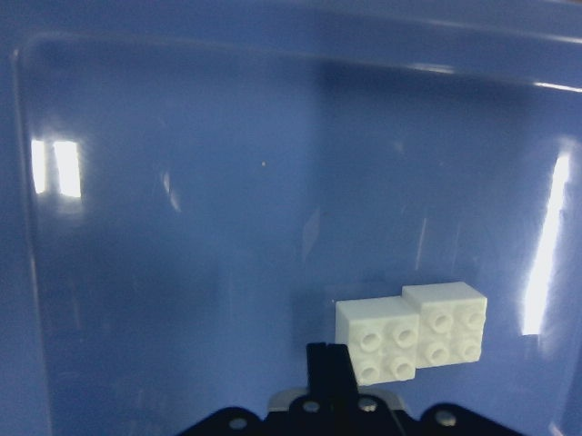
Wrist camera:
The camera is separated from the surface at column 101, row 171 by 6.1 inches.
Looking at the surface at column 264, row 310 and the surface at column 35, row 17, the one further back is the surface at column 264, row 310.
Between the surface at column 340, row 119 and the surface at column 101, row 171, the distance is 3.7 inches.
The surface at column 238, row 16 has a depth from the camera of 5.7 inches.
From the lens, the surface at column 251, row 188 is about 6.7 inches away.
